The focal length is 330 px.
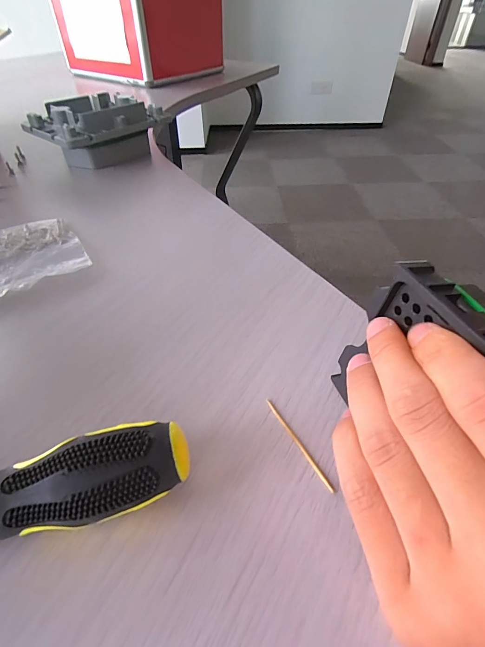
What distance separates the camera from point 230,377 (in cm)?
19.1

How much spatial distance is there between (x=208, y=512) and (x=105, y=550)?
4.2 centimetres

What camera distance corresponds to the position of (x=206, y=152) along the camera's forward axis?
238.9cm

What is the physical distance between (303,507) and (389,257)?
61.76 inches

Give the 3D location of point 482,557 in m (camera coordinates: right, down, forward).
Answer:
(0.061, 0.059, 0.083)

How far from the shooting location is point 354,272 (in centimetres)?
144.7

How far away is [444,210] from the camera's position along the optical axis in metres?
1.763

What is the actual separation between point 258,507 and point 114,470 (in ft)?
0.209

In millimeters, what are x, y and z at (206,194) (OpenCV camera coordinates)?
(-40, -141, 360)

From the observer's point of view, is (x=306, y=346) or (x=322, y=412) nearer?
(x=322, y=412)

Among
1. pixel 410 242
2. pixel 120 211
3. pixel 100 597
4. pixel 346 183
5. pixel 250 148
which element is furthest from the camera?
pixel 250 148

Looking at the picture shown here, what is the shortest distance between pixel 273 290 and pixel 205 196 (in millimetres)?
171

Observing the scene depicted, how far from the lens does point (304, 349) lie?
20.7 cm

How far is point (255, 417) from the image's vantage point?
171 mm

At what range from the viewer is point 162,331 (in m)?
0.216

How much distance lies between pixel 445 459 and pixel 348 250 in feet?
5.131

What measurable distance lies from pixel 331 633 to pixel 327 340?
0.140m

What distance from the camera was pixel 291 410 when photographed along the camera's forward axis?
174 millimetres

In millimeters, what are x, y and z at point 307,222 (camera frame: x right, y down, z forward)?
(344, -536, 1744)

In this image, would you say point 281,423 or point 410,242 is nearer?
point 281,423

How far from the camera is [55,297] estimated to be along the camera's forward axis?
23.9cm

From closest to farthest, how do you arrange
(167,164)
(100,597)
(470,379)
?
1. (470,379)
2. (100,597)
3. (167,164)

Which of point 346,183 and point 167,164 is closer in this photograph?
point 167,164
